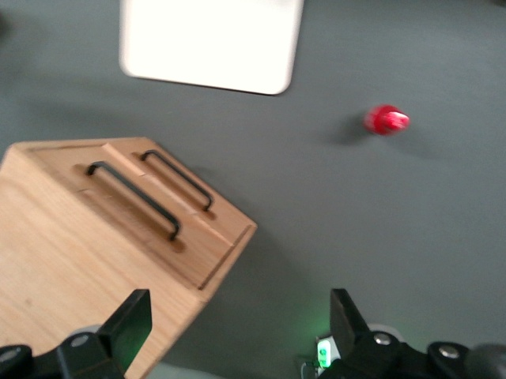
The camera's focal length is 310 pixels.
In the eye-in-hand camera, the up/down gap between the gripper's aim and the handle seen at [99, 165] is 2.0 in up.
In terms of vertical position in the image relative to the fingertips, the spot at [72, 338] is further down.
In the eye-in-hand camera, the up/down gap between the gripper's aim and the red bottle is 4.8 in up.
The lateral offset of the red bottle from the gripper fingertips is 8.6 in right.
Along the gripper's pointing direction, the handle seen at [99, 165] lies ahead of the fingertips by 11.9 in.
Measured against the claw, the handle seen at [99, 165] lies left.
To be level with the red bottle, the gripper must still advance 14.1 in.
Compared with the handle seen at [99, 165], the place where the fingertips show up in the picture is lower.
